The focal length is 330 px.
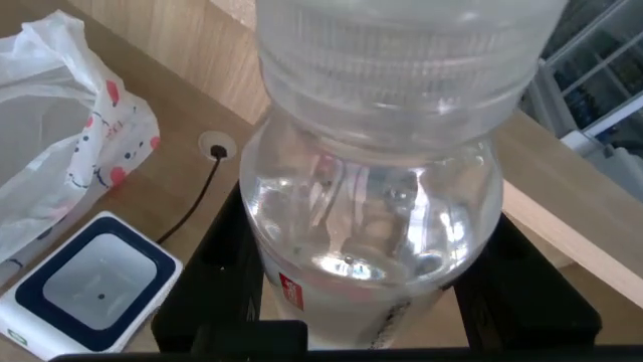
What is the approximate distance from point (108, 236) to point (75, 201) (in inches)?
1.73

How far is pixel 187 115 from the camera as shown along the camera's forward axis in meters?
0.50

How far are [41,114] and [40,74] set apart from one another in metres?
0.04

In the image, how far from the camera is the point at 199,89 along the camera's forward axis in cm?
51.7

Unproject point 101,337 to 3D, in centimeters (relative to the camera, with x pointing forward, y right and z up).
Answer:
(26.0, -17.4, -12.6)

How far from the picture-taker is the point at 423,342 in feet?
1.57

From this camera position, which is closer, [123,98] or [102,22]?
[123,98]

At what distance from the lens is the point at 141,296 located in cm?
28.6

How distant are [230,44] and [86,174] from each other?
25.0 centimetres

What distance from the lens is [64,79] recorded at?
13.79 inches

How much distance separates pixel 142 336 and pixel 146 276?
2.83 inches

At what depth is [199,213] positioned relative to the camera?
42.1cm

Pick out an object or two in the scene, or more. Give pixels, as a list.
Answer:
- bottle [377,191]

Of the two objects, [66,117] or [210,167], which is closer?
[66,117]

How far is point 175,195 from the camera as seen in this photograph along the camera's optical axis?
1.376ft

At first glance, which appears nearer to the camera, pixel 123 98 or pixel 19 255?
pixel 19 255

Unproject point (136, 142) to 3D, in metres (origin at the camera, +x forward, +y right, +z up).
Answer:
(0.382, -0.214, 0.043)

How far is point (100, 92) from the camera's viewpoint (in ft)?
1.09
